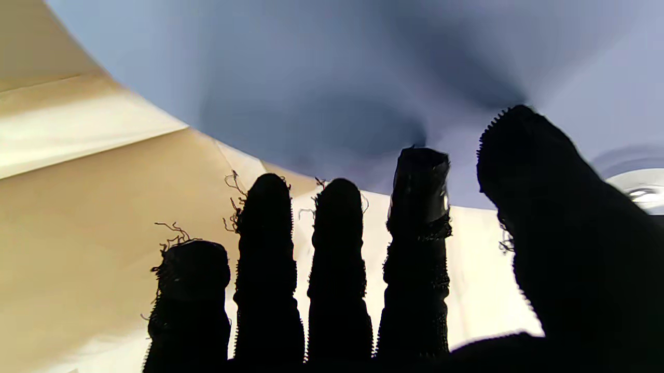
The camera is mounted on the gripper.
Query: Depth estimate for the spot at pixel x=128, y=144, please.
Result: ~31.5 cm
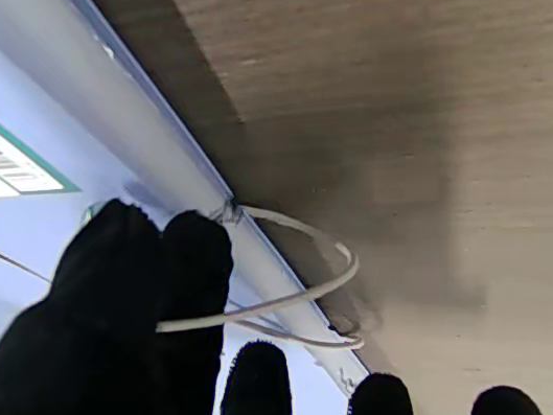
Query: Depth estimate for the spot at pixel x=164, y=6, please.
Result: ~11.1 cm
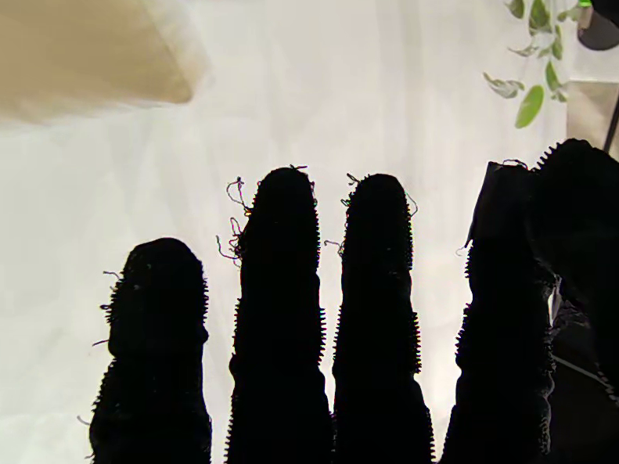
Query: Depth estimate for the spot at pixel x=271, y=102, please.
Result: ~49.2 cm
